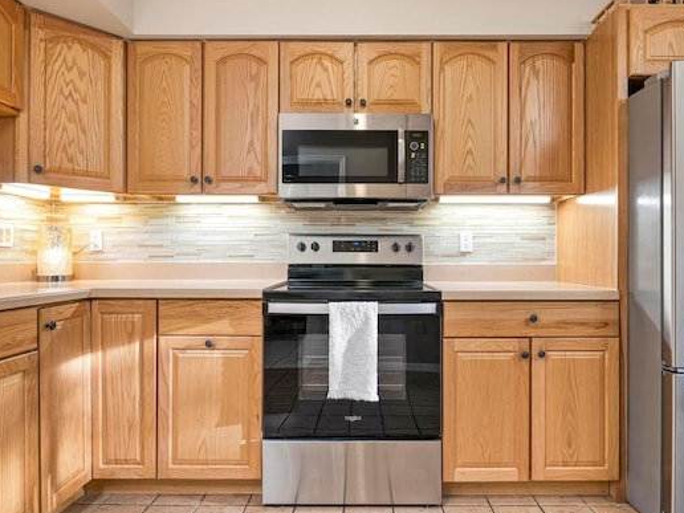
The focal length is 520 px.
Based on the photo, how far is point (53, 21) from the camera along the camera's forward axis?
7.18 ft

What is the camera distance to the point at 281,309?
209cm

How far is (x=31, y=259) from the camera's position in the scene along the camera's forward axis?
2551 mm

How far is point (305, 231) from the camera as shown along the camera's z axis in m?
2.70

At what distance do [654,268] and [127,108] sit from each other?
7.63 feet

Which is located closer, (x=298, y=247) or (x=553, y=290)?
(x=553, y=290)

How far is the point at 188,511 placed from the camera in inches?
82.3

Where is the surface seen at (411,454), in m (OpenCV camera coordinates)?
(0.28, 0.79, 2.09)

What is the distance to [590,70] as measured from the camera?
91.4 inches

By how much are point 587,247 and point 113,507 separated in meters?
2.29

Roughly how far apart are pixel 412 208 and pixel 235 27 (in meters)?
1.19

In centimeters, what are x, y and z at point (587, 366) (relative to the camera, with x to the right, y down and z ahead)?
(99, 44, 209)

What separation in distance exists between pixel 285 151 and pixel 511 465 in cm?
165

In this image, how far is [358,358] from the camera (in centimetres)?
207

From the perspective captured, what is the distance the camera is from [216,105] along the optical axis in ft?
7.97

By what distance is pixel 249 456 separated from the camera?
2.13 m

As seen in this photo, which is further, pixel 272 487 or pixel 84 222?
pixel 84 222

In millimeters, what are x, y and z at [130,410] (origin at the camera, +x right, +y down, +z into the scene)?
(-852, 620, 2132)

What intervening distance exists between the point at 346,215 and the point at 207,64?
3.20ft

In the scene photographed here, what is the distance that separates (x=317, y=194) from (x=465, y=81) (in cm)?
86

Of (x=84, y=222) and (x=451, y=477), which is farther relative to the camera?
(x=84, y=222)
